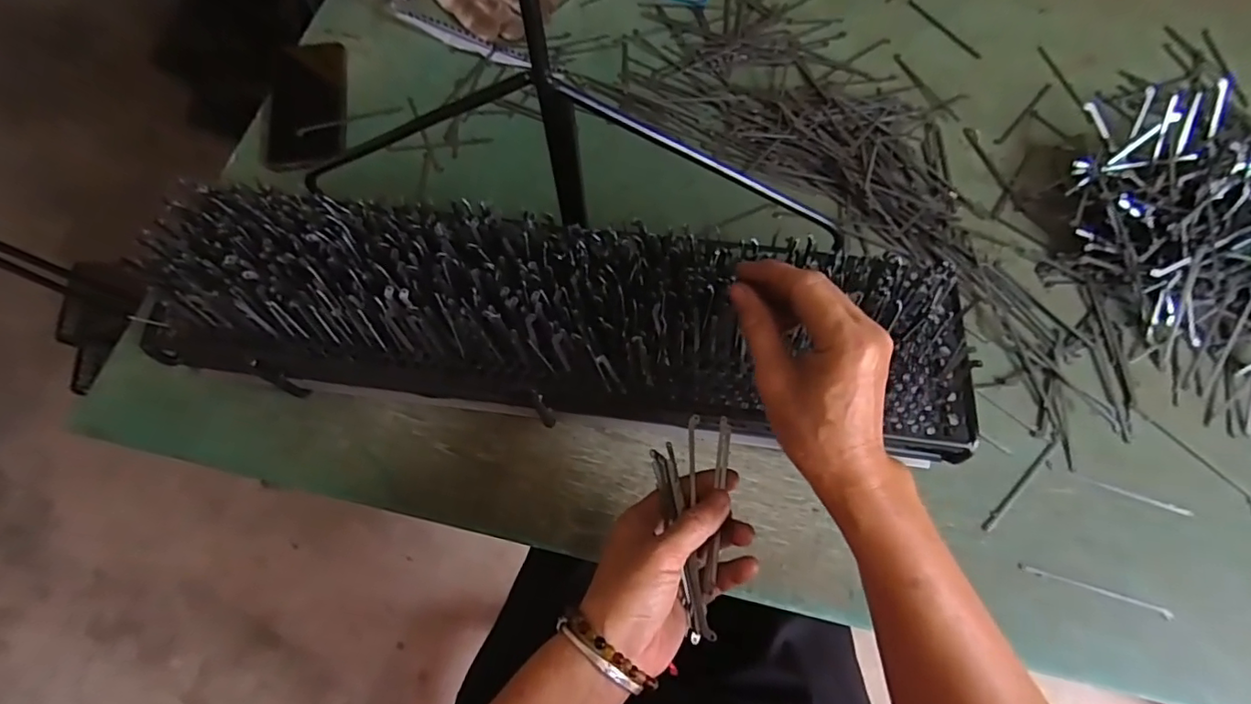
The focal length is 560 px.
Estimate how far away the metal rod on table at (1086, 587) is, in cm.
42.5
